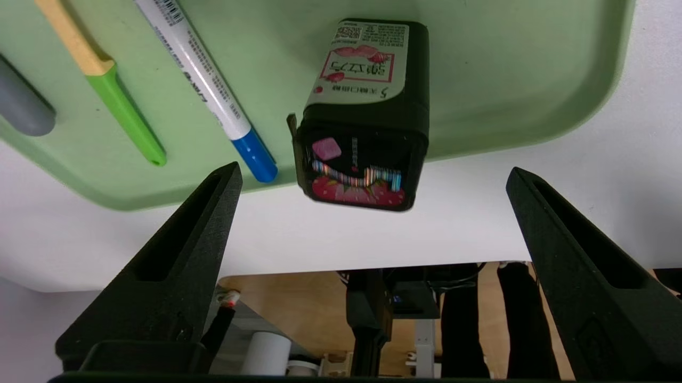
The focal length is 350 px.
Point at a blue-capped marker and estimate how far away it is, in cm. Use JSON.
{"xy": [195, 53], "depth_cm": 17.2}
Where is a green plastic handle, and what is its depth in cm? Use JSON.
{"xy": [105, 83], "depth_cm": 19.4}
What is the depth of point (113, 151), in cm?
26.1
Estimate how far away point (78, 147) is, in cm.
26.4
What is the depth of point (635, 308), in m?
0.066
